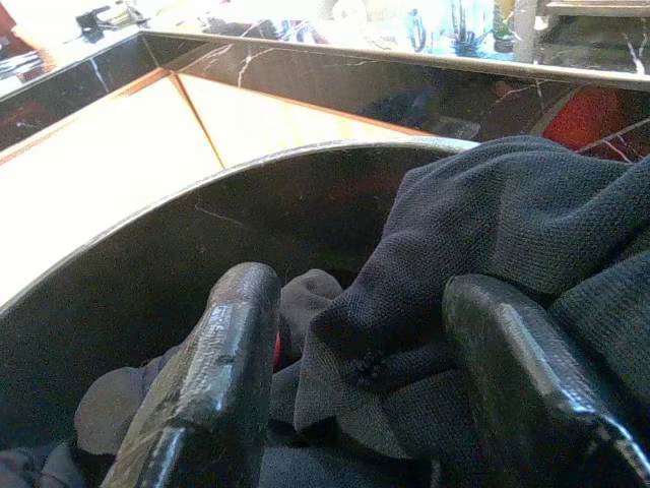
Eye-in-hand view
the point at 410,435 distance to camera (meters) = 0.101
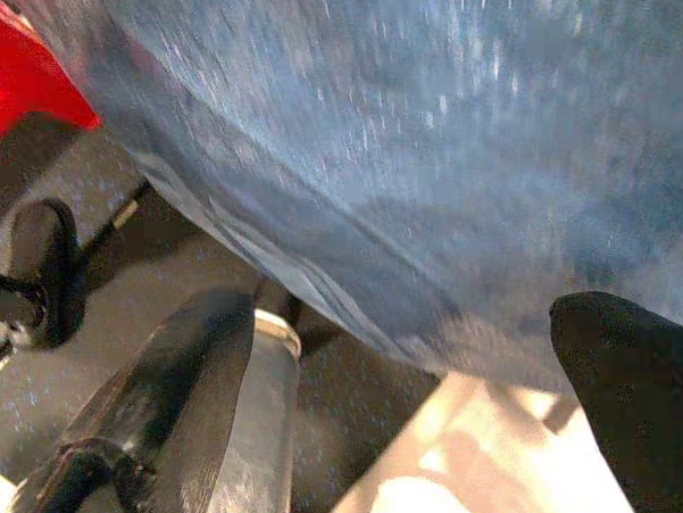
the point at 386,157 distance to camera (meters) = 0.111
